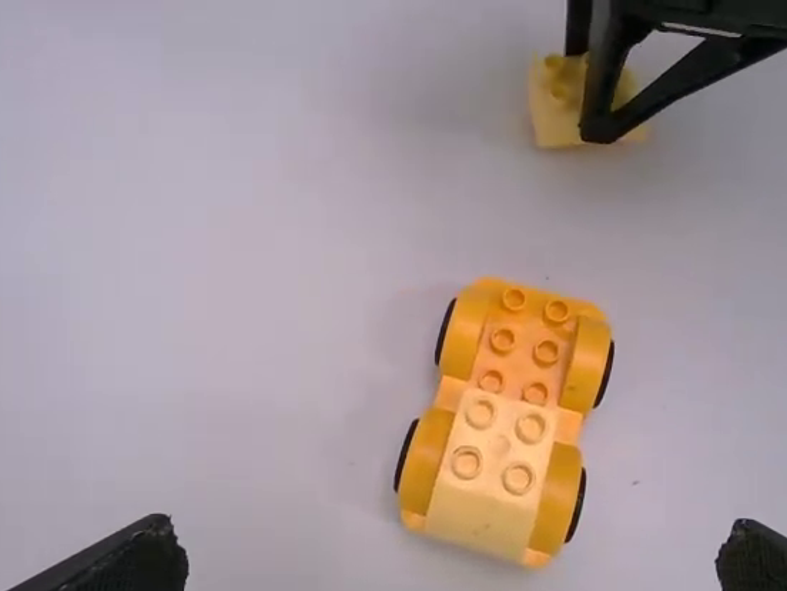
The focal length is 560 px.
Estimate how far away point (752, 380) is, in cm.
21.5
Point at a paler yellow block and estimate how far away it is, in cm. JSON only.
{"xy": [489, 478], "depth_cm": 16.9}
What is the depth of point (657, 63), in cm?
26.8
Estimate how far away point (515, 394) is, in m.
0.20
